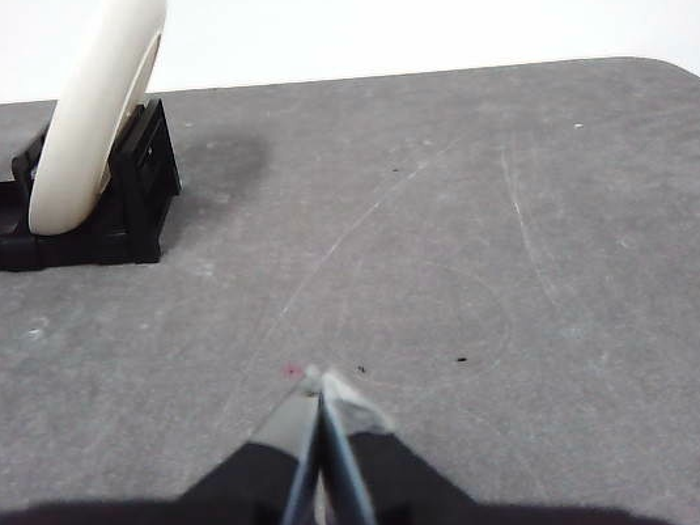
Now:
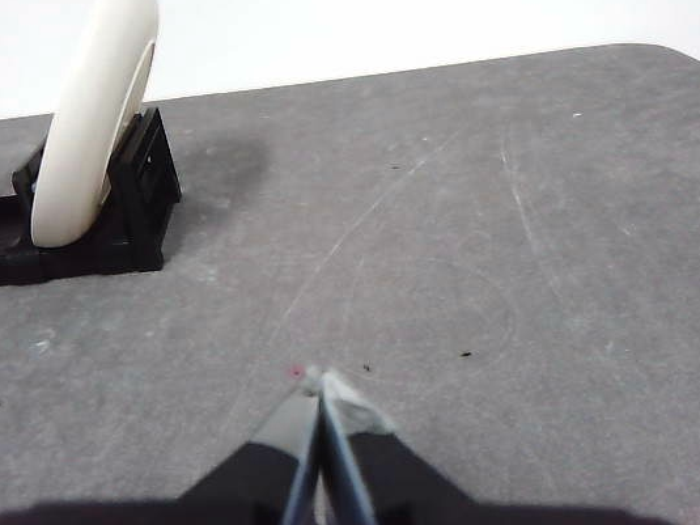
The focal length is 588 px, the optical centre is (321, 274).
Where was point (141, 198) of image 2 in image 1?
[141, 189]
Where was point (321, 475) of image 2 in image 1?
on the gripper
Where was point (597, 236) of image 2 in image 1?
[595, 247]
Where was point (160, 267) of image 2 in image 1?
[157, 260]
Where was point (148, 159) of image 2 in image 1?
[149, 150]
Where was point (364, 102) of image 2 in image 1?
[366, 103]
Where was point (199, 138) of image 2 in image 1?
[200, 131]
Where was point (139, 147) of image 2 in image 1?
[141, 138]
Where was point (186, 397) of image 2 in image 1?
[179, 391]
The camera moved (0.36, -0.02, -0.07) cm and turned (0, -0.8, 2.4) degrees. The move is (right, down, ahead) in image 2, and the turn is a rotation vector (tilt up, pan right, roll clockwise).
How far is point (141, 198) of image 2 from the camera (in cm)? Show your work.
Match in image 1: (141, 189)
Lens distortion: small
Corrected for the turn = (141, 189) rotated by (0, 0.8, -2.4) degrees = (147, 197)
Parallax in x = 147 − 141 = 6 px, too small to triangulate
Estimated depth ≈ 38.7 cm
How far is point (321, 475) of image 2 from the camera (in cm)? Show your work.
Match in image 1: it moves with the camera, so can't triangulate
Estimated depth ≈ 12.1 cm
